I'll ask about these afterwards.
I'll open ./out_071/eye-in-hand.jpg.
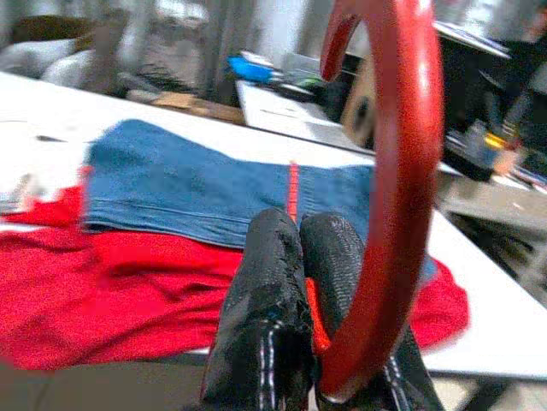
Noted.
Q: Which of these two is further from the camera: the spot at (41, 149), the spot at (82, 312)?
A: The spot at (41, 149)
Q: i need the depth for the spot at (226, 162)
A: Around 46.1 centimetres
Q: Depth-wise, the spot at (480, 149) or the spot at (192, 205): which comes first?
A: The spot at (192, 205)
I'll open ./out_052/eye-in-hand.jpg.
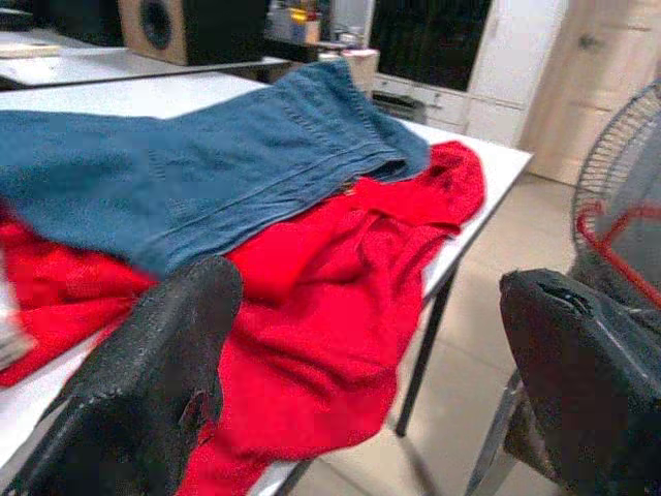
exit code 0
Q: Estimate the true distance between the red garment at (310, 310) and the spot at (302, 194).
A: Around 14.2 centimetres
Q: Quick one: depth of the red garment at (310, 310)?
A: Around 24.4 centimetres
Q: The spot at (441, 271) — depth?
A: Around 34.4 centimetres
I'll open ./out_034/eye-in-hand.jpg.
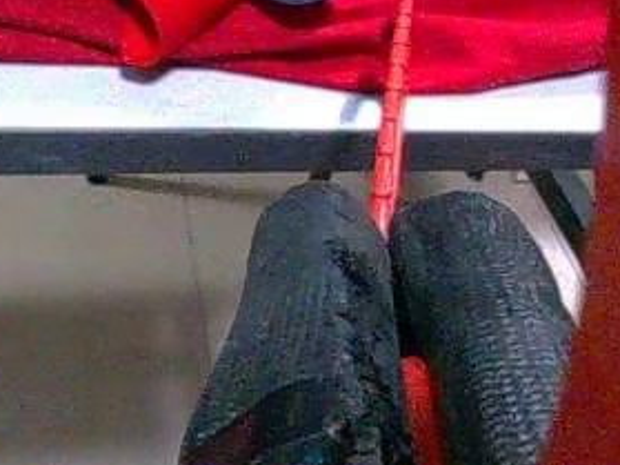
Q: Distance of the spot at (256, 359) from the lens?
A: Around 6.4 centimetres
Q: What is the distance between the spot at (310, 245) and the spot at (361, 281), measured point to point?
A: Around 0.6 centimetres
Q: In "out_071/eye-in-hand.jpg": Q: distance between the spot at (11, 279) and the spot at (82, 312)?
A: Around 5.8 centimetres
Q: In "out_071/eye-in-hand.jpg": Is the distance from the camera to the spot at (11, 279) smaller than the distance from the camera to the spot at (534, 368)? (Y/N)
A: Y
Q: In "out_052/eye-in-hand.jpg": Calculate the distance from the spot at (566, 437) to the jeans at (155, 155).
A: Around 30.4 centimetres
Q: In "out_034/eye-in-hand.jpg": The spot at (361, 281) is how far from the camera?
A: Around 7.1 centimetres
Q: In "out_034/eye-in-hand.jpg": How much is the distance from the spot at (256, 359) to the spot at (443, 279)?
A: Around 1.8 centimetres
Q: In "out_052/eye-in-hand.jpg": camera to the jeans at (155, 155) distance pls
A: Around 30.4 centimetres
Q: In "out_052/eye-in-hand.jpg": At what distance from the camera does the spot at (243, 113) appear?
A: Around 43.8 centimetres
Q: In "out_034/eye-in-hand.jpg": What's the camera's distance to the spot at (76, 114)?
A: Around 21.3 centimetres
